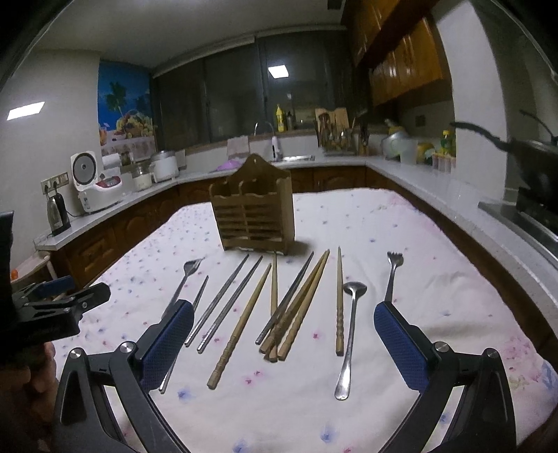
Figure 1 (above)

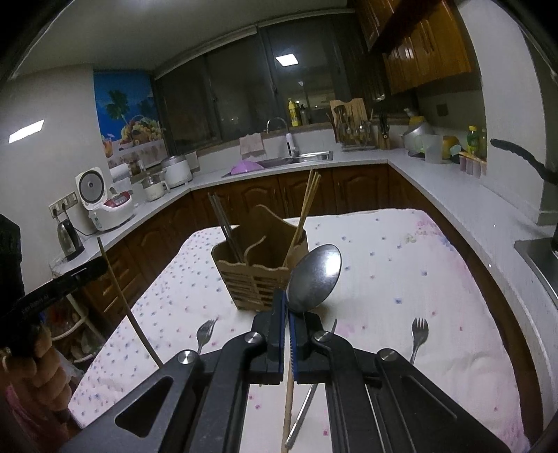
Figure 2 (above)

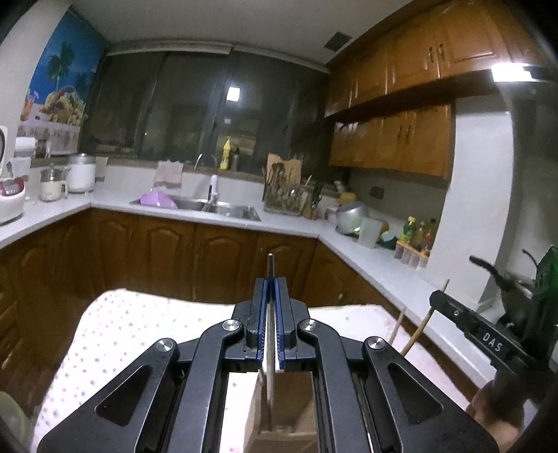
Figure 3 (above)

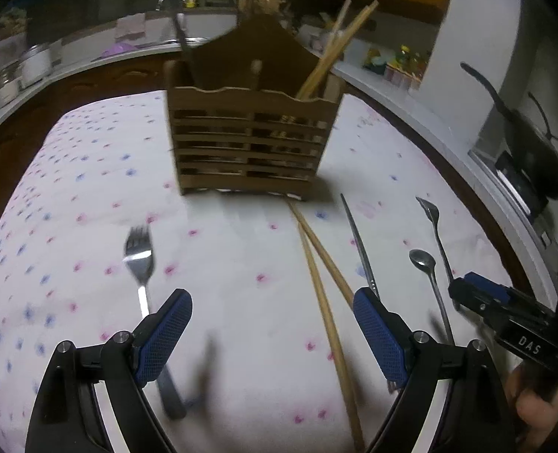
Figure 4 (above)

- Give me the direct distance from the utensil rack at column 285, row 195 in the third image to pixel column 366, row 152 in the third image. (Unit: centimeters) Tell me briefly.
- Estimated: 66.1 cm.
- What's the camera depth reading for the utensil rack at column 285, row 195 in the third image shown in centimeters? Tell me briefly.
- Approximately 158.0 cm.
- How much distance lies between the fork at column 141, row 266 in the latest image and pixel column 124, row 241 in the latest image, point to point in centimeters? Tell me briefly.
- I get 3.6 cm.
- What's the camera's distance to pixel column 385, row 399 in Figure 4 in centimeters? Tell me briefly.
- The camera is 13.0 cm from pixel column 385, row 399 in Figure 4.
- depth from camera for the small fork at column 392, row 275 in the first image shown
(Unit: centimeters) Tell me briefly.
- The depth is 29.8 cm.
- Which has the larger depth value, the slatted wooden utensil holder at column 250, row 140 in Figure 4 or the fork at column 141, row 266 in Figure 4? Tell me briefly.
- The slatted wooden utensil holder, by depth.
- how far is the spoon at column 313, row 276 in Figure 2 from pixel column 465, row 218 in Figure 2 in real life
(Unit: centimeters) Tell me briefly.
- Estimated: 55.7 cm.
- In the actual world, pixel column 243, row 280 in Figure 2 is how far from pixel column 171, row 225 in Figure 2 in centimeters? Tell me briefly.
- Close to 123.5 cm.
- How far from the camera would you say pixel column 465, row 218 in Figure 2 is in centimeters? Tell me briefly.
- Pixel column 465, row 218 in Figure 2 sits about 40.8 cm away.
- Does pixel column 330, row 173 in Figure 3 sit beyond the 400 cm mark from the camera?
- no
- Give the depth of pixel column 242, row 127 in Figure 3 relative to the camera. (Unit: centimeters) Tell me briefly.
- About 170.7 cm from the camera.
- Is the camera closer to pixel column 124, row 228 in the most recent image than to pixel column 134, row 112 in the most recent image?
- yes
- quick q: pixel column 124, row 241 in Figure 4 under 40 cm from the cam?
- yes
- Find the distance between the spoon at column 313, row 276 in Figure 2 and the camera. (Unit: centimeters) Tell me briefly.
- Roughly 9.9 cm.
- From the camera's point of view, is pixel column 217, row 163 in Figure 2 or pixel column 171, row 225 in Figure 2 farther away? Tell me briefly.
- The farther one is pixel column 217, row 163 in Figure 2.
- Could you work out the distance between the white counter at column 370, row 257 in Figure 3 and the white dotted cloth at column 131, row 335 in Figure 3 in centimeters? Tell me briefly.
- My estimate is 100.5 cm.
